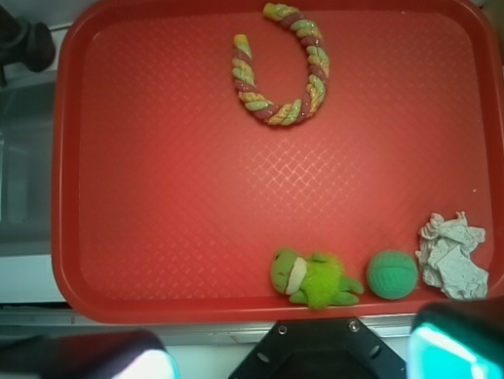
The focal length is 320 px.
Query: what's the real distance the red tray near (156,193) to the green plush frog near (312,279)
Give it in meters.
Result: Somewhere around 0.155 m.
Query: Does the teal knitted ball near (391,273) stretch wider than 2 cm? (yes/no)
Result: Yes
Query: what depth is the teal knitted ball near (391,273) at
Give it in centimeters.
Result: It's 25.3 cm away.
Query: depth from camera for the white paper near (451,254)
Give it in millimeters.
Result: That's 250 mm.
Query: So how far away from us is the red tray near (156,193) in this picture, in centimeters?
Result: 27.9 cm.
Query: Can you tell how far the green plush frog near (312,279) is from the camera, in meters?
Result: Approximately 0.251 m.
